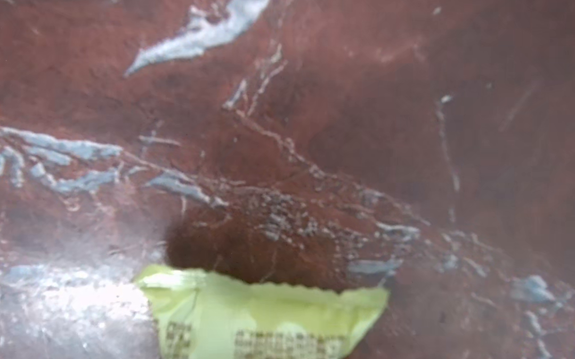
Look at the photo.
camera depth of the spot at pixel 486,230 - 9 cm
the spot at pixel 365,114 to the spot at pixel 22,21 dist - 8 cm
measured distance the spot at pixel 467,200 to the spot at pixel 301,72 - 5 cm
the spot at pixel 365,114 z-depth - 8 cm
